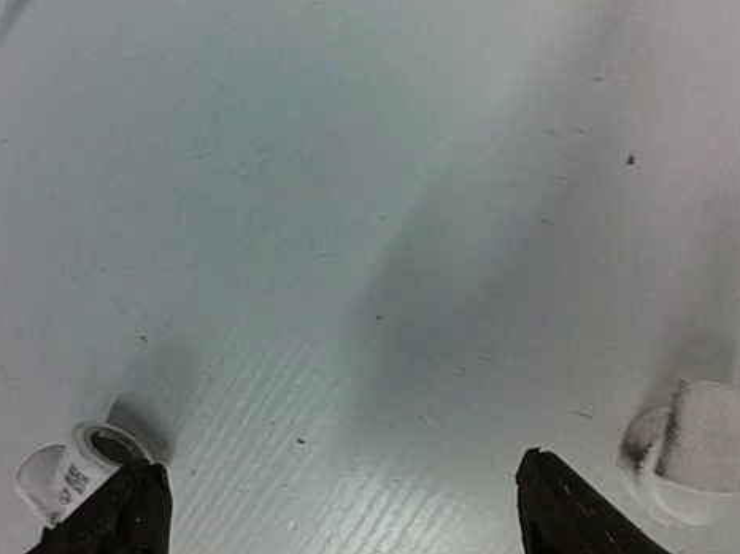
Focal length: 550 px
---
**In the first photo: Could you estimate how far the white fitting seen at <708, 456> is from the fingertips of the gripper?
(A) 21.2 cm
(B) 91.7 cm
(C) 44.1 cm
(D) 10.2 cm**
D

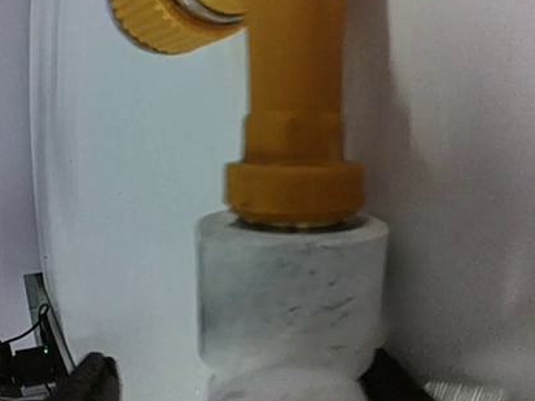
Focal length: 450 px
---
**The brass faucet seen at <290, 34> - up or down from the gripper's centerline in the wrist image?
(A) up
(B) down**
A

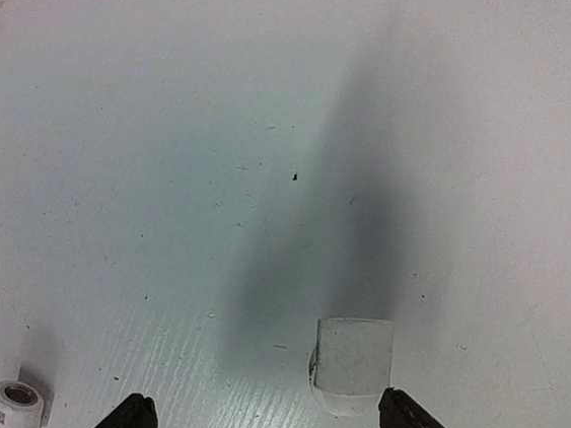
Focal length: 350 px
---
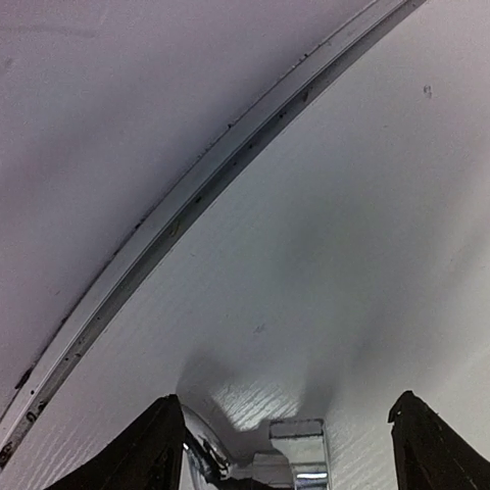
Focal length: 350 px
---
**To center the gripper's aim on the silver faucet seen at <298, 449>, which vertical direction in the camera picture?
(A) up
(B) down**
B

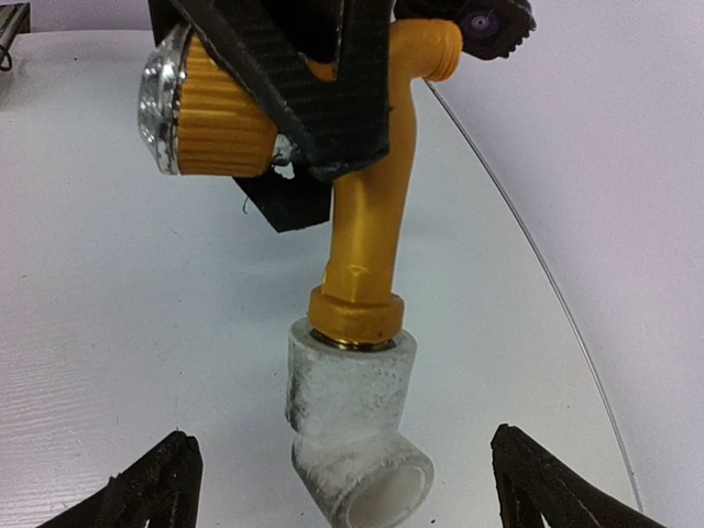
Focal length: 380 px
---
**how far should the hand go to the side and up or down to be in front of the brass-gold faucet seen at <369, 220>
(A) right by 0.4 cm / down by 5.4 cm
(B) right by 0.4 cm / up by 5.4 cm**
B

